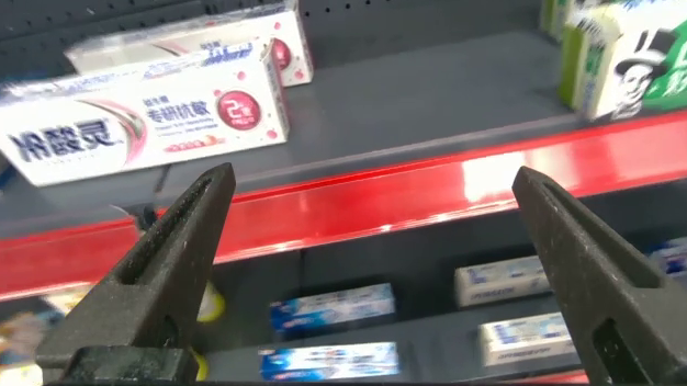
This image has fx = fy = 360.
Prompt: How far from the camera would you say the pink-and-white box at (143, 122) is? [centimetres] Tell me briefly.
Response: Looking through the camera, the pink-and-white box at (143, 122) is about 23.5 centimetres away.

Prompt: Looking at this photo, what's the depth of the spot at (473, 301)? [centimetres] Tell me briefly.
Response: The spot at (473, 301) appears at a camera distance of 55.9 centimetres.

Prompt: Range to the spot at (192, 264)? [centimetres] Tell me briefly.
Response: The range from the camera to the spot at (192, 264) is 9.4 centimetres.

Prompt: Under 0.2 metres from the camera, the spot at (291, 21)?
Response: no

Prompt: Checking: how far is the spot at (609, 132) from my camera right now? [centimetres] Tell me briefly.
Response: Measured from the camera, the spot at (609, 132) is 21.2 centimetres away.

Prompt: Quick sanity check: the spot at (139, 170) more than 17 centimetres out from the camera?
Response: yes

